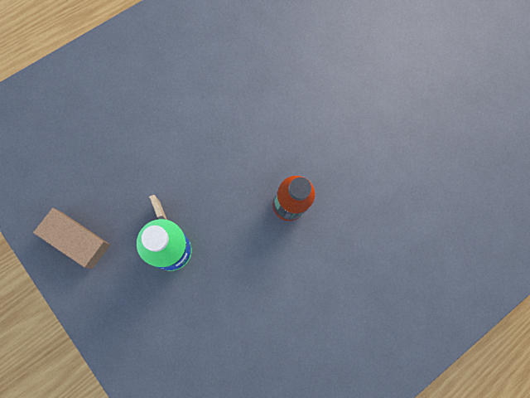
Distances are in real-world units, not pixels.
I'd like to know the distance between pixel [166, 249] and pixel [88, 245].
About 16.2 centimeters
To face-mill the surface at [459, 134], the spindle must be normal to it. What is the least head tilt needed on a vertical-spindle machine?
About 0°
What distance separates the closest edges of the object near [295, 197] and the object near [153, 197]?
About 16.8 centimeters
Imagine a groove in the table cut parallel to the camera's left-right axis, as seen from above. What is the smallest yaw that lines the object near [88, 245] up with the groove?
About 33°
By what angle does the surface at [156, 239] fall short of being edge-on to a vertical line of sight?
About 90°
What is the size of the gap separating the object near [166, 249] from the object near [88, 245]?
About 6.3 centimeters
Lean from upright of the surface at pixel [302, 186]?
About 90°
